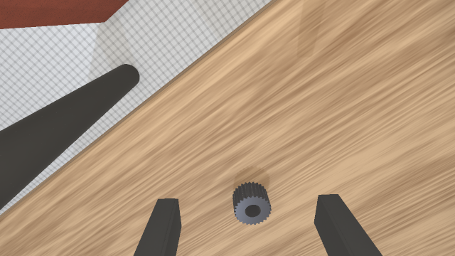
Q: So is the gear at (249,198) closer to the fingertips, or pixel (109,210)?
A: gear at (249,198)
Q: is pixel (8,230) more right than the gripper fingers
True or false?
A: false
Q: how far ahead of the gripper tips is pixel (8,230) along its axis
In m, please. Digits only.
A: 0.069
Q: how much distance between gripper fingers and pixel (146,116)
In m, please. Digits only.
A: 0.104
Q: How far is pixel (8,230) displaced vertically from the end effector's aim, in the end effector frame? In m, please.
A: down by 0.082
